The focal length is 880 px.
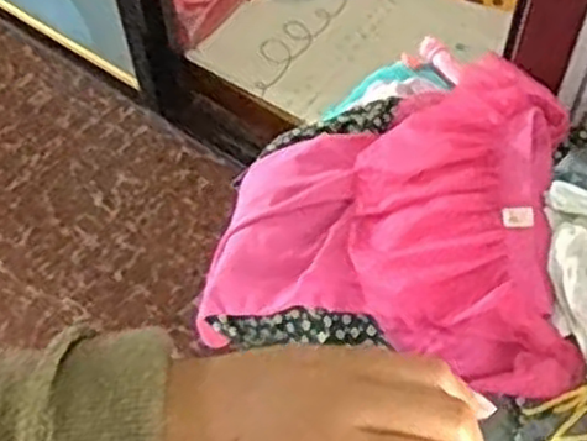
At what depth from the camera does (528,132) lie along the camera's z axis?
0.997 m

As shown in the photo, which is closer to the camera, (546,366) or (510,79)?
(546,366)

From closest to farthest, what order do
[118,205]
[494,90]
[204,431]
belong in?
[204,431] → [494,90] → [118,205]

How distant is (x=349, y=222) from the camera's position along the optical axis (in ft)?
3.331

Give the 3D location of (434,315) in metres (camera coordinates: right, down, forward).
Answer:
(0.153, 0.103, 0.960)

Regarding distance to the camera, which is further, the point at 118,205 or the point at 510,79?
the point at 118,205

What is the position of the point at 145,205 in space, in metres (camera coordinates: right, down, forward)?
(-0.317, -0.032, 1.891)

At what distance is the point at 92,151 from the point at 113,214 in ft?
0.600

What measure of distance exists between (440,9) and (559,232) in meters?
1.121

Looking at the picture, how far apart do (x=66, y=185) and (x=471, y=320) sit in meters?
1.223

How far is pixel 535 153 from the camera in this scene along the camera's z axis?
98.3cm

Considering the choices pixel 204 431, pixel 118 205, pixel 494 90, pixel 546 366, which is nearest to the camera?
pixel 204 431

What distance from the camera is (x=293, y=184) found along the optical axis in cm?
105.4

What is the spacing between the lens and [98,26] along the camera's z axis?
2.091 metres

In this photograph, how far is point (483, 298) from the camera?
0.931m

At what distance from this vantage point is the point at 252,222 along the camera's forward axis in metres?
1.042

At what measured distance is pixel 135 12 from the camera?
1808mm

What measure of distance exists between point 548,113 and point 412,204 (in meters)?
0.196

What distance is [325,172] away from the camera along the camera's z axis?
41.38 inches

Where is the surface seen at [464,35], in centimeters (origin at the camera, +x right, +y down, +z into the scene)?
(37.6, -40.9, 191.7)

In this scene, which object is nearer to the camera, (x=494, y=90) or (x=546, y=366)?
(x=546, y=366)

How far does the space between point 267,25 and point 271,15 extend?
0.047 metres

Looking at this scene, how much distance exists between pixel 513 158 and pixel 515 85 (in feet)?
0.367
